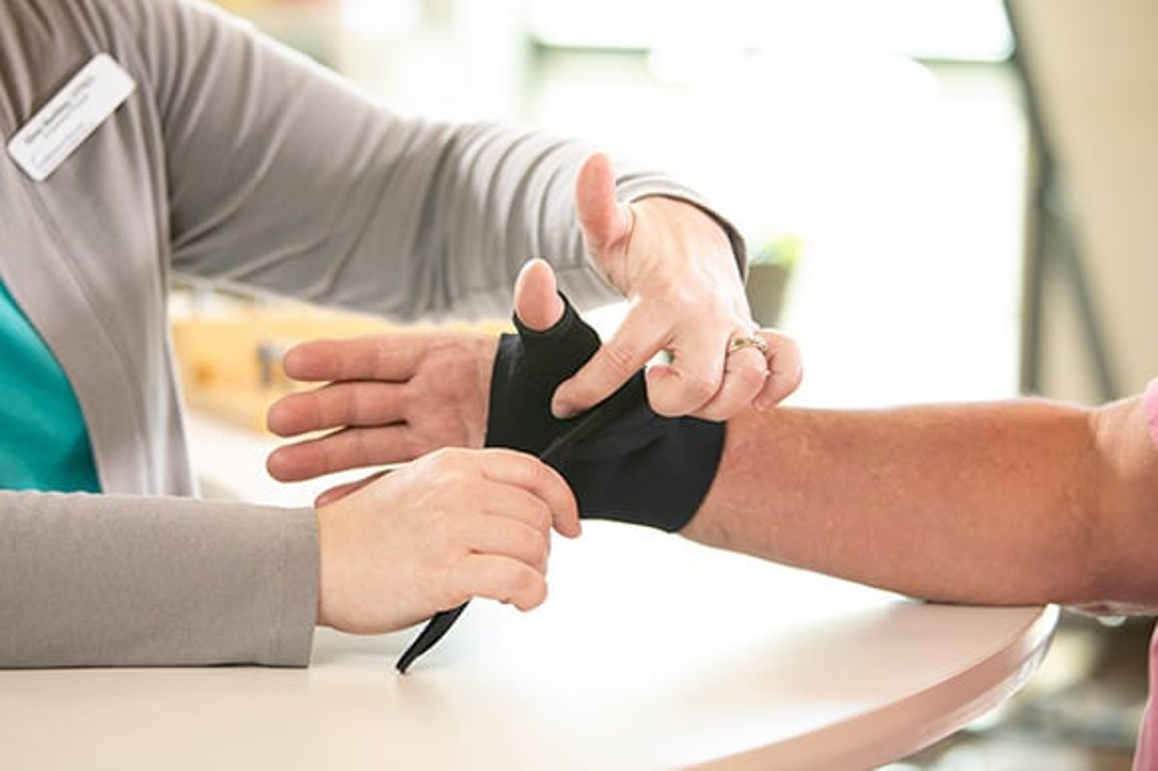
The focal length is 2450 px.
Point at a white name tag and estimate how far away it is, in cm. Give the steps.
Position in the image: (70, 116)
Edges: (20, 167), (120, 66)
Size in the image = √((120 − 20)² + (167 − 66)²) = 142 px
Physical size ≈ 7.7 cm
Distance = focal length × physical size / size in the image = 2450 × 7.7 / 142 = 132.9 cm
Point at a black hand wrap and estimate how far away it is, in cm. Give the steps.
Position in the image: (602, 436)
Edges: (497, 356), (700, 503)
Size in the image = √((700 − 497)² + (503 − 356)²) = 251 px
Physical size ≈ 12.3 cm
Distance = focal length × physical size / size in the image = 2450 × 12.3 / 251 = 120.1 cm
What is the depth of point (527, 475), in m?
1.10
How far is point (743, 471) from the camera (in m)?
1.23
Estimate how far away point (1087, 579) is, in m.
1.21
